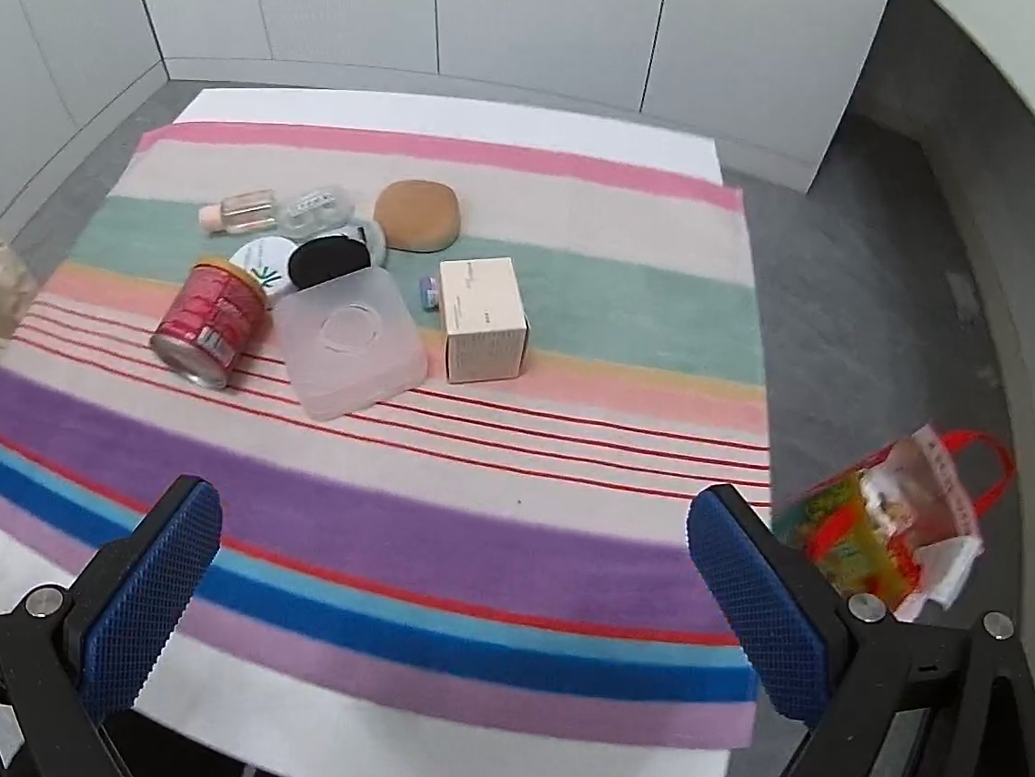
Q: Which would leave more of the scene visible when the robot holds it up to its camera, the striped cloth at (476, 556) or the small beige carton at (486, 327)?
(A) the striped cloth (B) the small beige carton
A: (B)
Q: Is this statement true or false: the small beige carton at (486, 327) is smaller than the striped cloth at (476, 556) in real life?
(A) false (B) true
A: (B)
